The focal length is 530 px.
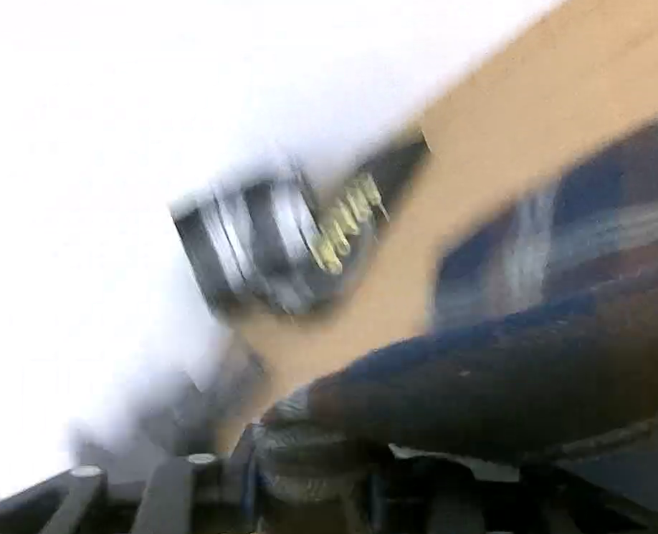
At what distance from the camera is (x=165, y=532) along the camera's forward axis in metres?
0.068

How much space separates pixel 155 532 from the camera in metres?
0.068

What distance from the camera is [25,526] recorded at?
7.0cm

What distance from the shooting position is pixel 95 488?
0.266ft

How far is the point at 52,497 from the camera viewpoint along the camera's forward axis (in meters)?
0.078
